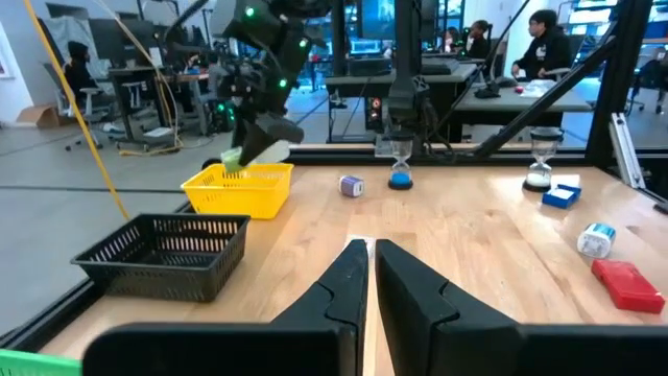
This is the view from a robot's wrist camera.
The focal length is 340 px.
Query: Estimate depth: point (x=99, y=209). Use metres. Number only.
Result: 2.616
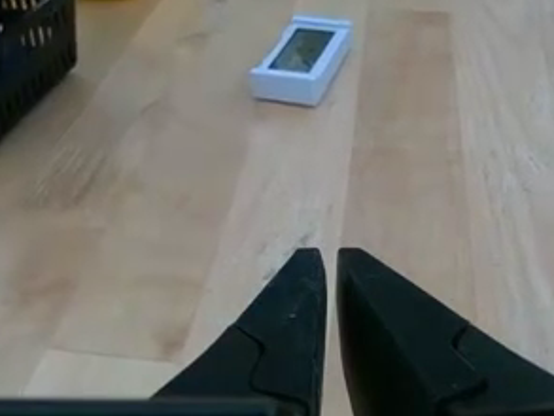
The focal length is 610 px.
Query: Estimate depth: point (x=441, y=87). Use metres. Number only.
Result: 0.303
